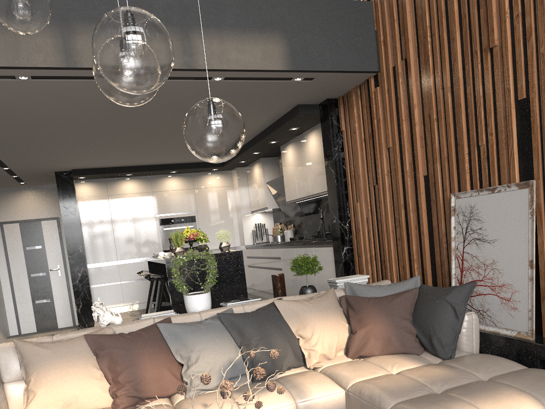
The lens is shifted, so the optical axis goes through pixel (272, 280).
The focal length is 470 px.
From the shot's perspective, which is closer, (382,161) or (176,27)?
(176,27)

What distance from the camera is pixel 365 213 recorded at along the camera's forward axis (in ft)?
15.6

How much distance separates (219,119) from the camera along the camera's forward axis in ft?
5.51

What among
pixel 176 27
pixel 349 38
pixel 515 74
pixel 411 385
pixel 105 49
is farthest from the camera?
pixel 349 38

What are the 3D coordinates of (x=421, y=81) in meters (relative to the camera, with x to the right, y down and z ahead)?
(1.19, -1.59, 3.73)

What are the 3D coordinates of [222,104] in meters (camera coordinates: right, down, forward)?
(-0.18, -0.65, 1.71)

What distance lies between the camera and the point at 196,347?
116 inches

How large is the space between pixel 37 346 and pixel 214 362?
3.49 feet

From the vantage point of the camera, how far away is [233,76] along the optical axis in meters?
3.91

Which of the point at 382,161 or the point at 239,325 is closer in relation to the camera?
the point at 239,325

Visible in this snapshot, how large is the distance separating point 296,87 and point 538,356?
3.09m

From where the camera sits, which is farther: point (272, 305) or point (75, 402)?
point (272, 305)

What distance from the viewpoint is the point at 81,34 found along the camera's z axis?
11.0 ft

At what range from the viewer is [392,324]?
321cm

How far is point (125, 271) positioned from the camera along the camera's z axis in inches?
318

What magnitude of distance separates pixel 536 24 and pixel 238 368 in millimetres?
2752

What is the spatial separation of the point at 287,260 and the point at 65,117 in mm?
3336

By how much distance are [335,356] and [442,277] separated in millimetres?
1232

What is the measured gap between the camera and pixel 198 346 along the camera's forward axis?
296 cm

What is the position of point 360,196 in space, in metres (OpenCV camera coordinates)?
(0.90, -0.86, 4.76)

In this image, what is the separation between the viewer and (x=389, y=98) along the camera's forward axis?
4095 mm

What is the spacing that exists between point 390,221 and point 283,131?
7.07 feet

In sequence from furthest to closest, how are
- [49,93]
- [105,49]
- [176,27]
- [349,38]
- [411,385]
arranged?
[349,38] → [49,93] → [176,27] → [411,385] → [105,49]
